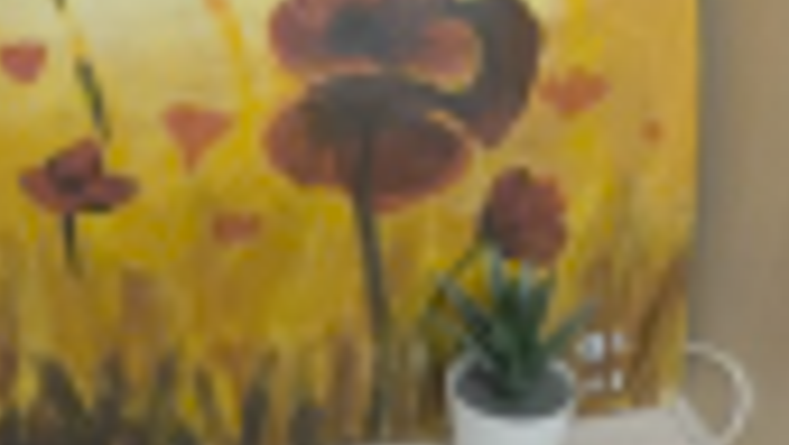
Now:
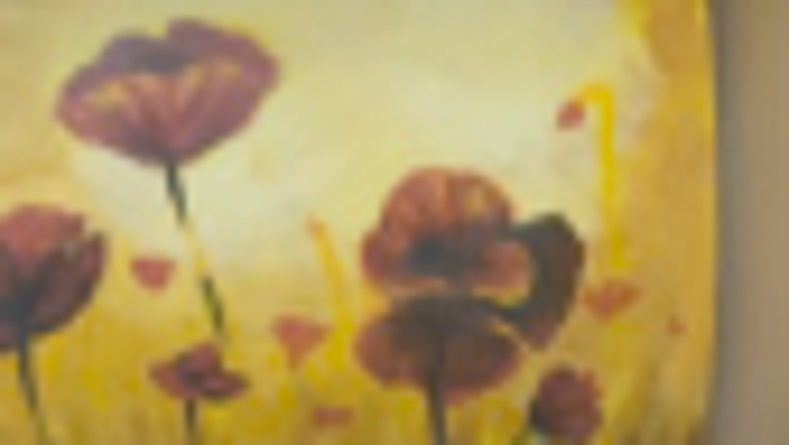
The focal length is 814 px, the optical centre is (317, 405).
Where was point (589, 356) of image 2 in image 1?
[550, 160]
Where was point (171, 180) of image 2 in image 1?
out of view
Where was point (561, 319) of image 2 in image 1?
[515, 113]
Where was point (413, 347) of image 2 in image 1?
[334, 141]
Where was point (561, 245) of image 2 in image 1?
[513, 24]
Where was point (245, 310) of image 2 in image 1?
[131, 99]
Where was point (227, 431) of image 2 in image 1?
[112, 248]
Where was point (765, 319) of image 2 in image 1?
[759, 125]
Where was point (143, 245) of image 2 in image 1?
[11, 30]
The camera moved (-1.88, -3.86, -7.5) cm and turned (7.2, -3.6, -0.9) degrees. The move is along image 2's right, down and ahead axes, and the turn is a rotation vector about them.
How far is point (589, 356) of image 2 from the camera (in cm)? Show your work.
In image 1: (550, 160)
Lens distortion: too large to triangulate
Estimated depth ≈ 42.8 cm
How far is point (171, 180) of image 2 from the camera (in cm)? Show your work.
In image 1: out of view, so can't triangulate
Estimated depth ≈ 38.3 cm
